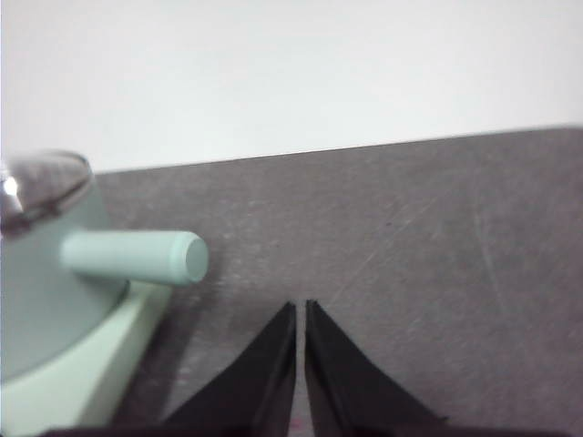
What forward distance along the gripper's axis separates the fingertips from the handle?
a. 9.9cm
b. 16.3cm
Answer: a
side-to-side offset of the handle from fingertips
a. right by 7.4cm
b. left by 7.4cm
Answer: b
